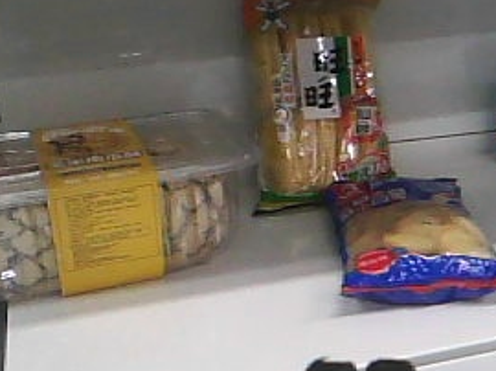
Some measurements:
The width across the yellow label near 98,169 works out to 2.9 in.
